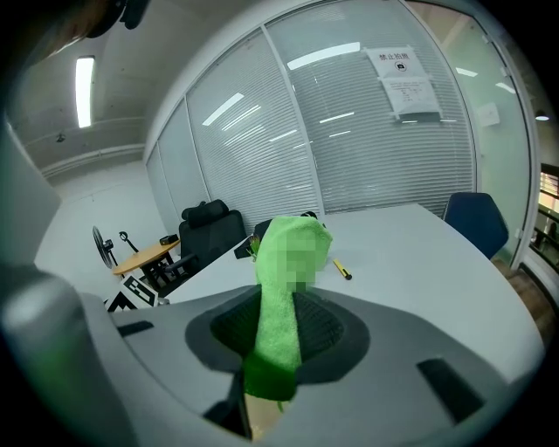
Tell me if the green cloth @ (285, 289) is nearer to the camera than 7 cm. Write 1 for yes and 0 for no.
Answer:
0
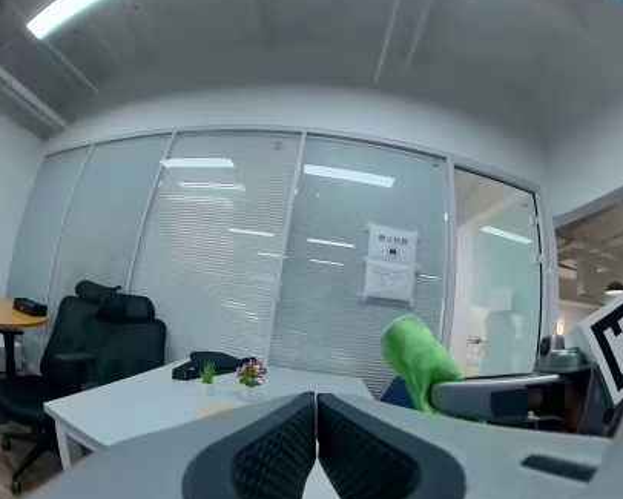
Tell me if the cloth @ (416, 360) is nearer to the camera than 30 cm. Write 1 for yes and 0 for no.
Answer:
1
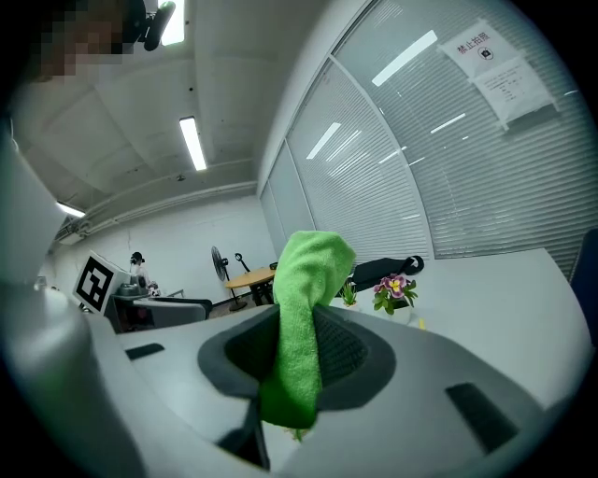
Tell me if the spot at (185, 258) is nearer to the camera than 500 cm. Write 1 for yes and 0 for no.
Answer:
1
